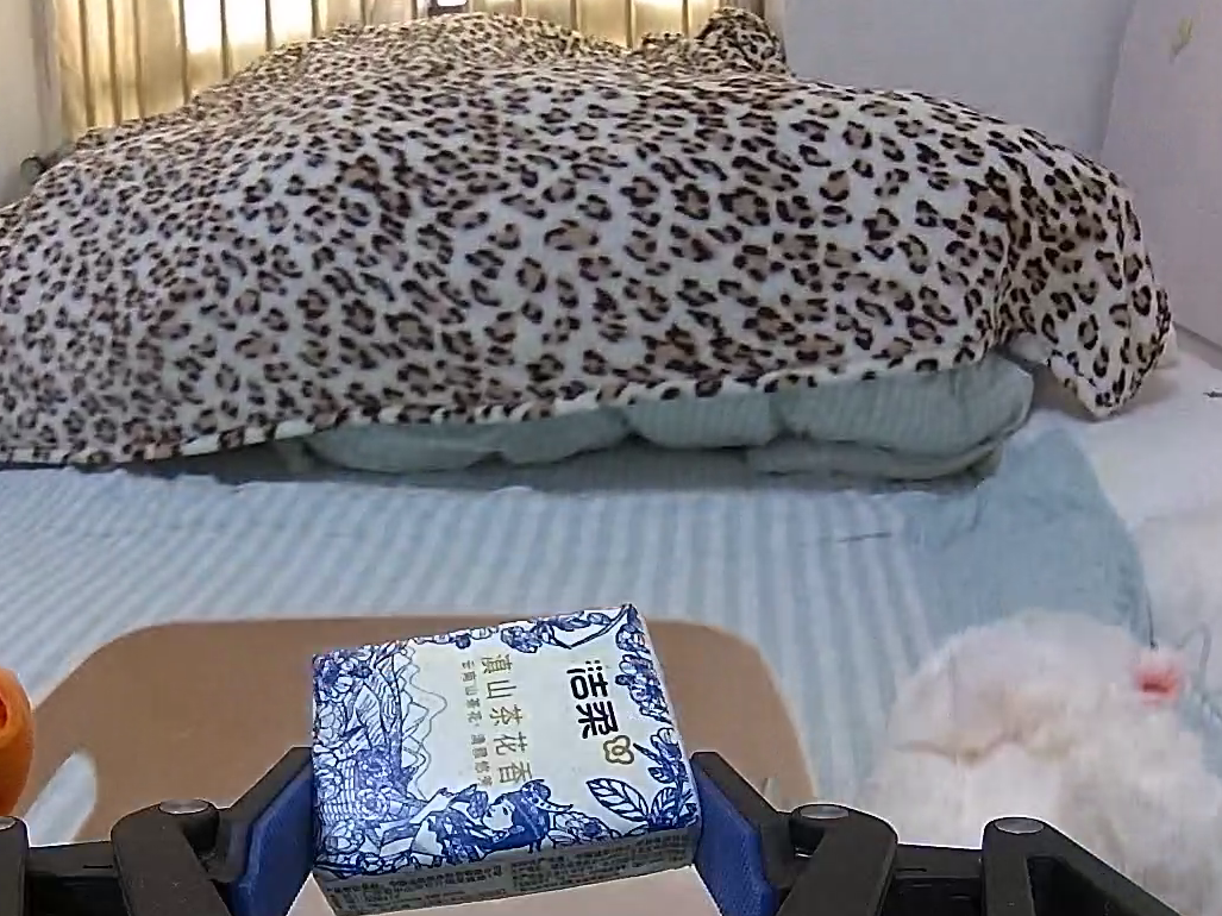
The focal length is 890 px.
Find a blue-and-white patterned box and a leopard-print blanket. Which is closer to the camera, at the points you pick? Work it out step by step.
Blue-and-white patterned box: at (509, 759), depth ≈ 12.7 cm
Leopard-print blanket: at (450, 217), depth ≈ 70.1 cm
Depths: 12.7 < 70.1
Closer to the camera: blue-and-white patterned box
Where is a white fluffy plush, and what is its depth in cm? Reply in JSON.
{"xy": [1045, 716], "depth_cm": 30.0}
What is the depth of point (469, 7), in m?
1.729
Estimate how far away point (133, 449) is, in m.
0.827
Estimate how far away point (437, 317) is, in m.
0.725
